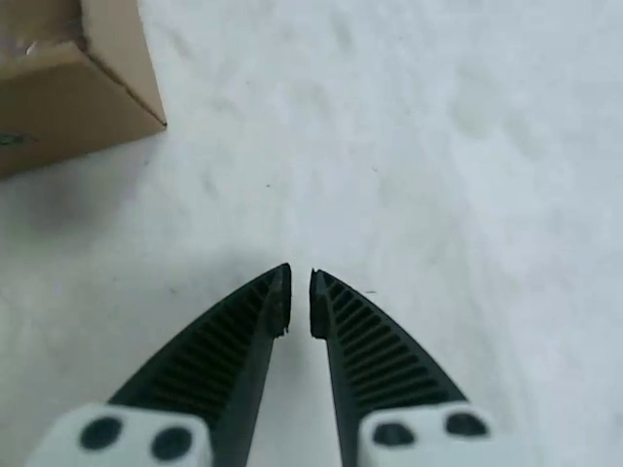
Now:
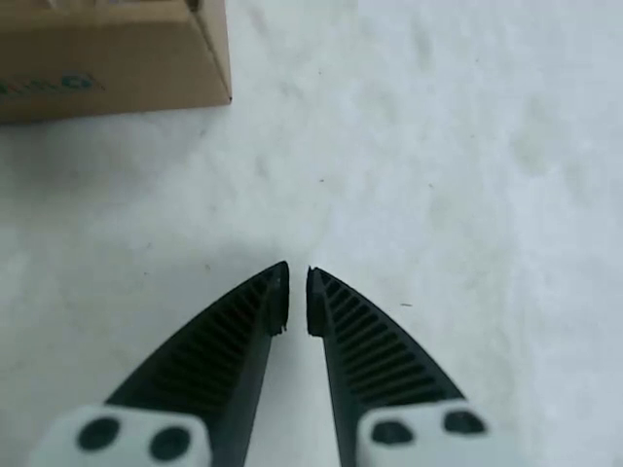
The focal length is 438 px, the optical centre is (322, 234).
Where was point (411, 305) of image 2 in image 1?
[375, 291]
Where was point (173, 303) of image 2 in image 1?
[145, 331]
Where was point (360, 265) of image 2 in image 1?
[319, 261]
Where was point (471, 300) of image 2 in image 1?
[435, 275]
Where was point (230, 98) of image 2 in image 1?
[164, 124]
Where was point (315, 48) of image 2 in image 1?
[240, 58]
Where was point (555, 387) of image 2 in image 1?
[535, 347]
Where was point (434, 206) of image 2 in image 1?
[382, 189]
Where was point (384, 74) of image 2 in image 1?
[310, 70]
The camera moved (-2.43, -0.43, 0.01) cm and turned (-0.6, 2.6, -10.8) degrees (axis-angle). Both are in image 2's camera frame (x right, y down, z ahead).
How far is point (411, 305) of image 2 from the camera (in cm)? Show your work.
Same point in image 1: (375, 291)
Lens distortion: small
Without the rotation = (375, 291) rotated by (0.6, -2.6, 10.8) degrees = (344, 293)
Disparity in x = 344 − 411 = -67 px
Pixels from centre = 344 − 322 = 22 px
Depth = (focal length × move right − pixels from centre × move ahead) / disparity = (438 × (-2.43) − 22 × 0.01) / (-67) = (-1064.34 − 0.22) / (-67) = -1064.56 / (-67) = 15.9 cm
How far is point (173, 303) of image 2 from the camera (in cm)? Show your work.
Same point in image 1: (145, 331)
Lens distortion: small
Without the rotation = (145, 331) rotated by (0.6, -2.6, 10.8) degrees = (107, 291)
Disparity in x = 107 − 173 = -66 px
Pixels from centre = 107 − 322 = -215 px
Depth = (focal length × move right − pixels from centre × move ahead) / disparity = (438 × (-2.43) − (-215) × 0.01) / (-66) = (-1064.34 − (-2.15)) / (-66) = -1062.19 / (-66) = 16.1 cm
